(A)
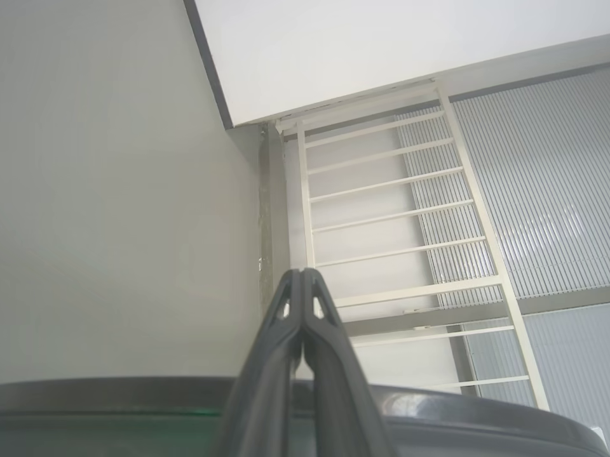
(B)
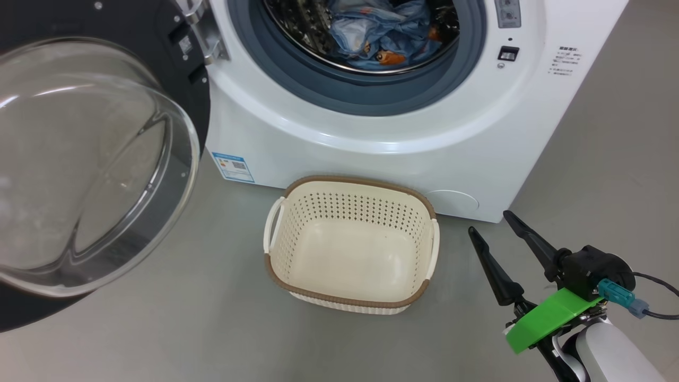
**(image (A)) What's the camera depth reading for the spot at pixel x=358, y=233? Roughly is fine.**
131 cm

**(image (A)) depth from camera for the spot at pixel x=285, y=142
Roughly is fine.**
165 cm

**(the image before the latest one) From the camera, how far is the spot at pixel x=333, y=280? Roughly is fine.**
127 cm

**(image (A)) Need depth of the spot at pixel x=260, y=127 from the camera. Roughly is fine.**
165 cm

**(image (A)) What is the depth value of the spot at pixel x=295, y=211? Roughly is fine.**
149 cm

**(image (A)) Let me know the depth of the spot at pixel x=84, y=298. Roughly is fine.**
60 cm

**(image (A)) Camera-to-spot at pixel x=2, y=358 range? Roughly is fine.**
44 cm

